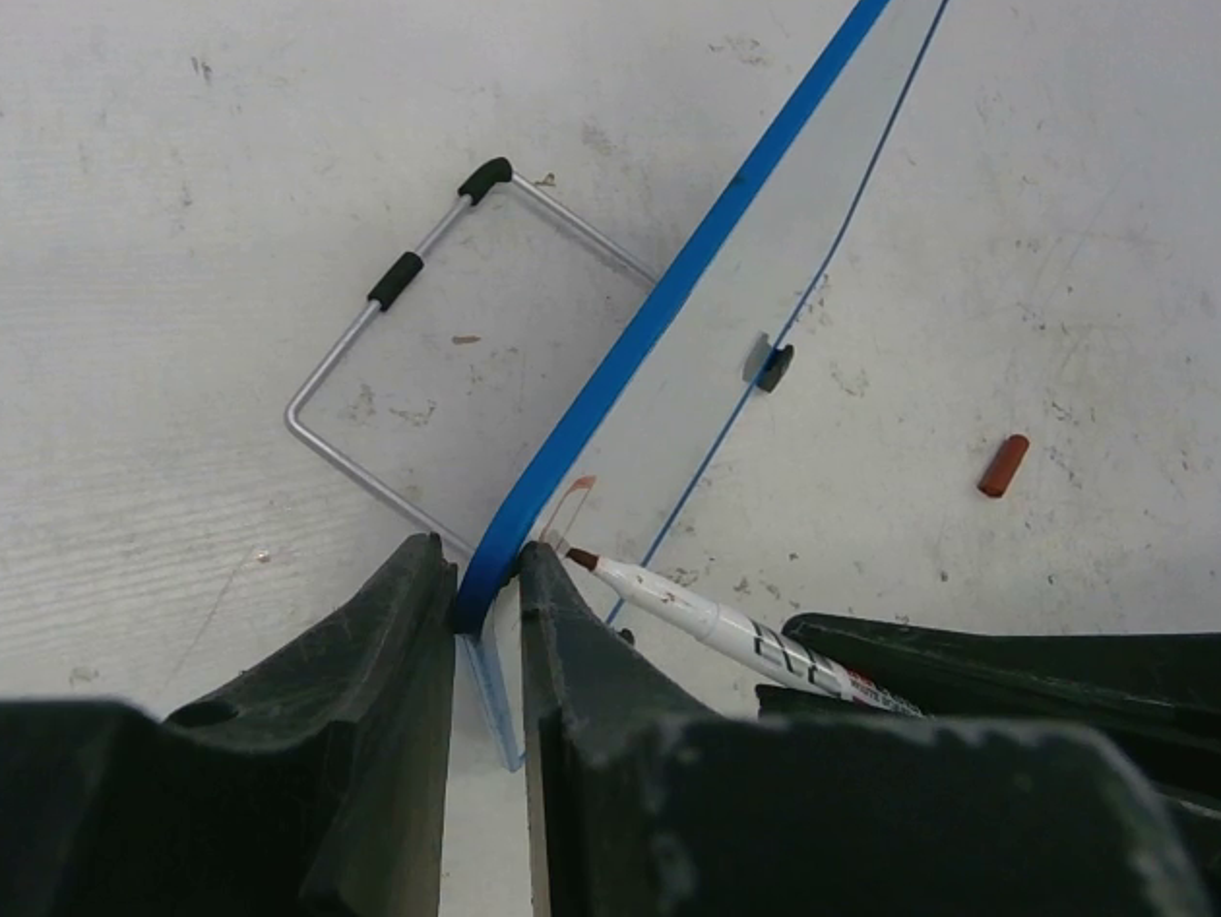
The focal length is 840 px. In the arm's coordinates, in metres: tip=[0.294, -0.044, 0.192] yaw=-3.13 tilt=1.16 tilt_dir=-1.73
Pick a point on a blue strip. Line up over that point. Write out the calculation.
Blue strip: at (547, 470)
Spot straight below the gripper: (482, 557)
Error right in the image ~ 0.004 m
Error up in the image ~ 0.012 m
Image right, in the arm's axes = (cos(yaw), sin(yaw)) = (cos(-3.13), sin(-3.13)) = (-1.000, -0.012)
Image up, in the arm's axes = (-sin(yaw), cos(yaw)) = (0.012, -1.000)
Move = error right * image right + error up * image up = 0.004 * (-1.000, -0.012) + 0.012 * (0.012, -1.000) = (-0.004, -0.012) m
New position = tip + move = (0.294, -0.044) + (-0.004, -0.012) = (0.290, -0.056) m
Distance to move = sqrt((-0.004)**2 + (-0.012)**2) = 0.013 m
Lined up already (within 0.02 m)? 0.013 < 0.02, so yes
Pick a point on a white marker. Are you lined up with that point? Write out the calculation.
White marker: at (809, 673)
Spot straight below the gripper: (482, 557)
Error right in the image ~ 0.081 m
Error up in the image ~ -0.019 m
Image right, in the arm's axes = (cos(yaw), sin(yaw)) = (cos(-3.13), sin(-3.13)) = (-1.000, -0.012)
Image up, in the arm's axes = (-sin(yaw), cos(yaw)) = (0.012, -1.000)
Move = error right * image right + error up * image up = 0.081 * (-1.000, -0.012) + (-0.019) * (0.012, -1.000) = (-0.081, 0.018) m
New position = tip + move = (0.294, -0.044) + (-0.081, 0.018) = (0.213, -0.026) m
Distance to move = sqrt((-0.081)**2 + 0.018**2) = 0.083 m
Lined up (within 0.02 m)? 0.083 >= 0.02, so no
